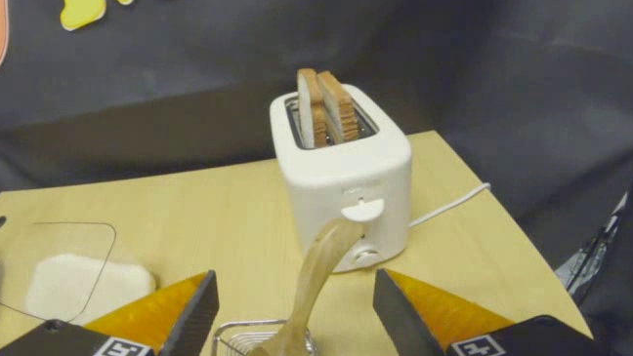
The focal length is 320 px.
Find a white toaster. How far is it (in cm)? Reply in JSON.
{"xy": [348, 178], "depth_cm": 25.3}
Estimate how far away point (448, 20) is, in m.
0.37
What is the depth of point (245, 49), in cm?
42.0
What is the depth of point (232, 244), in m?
0.41
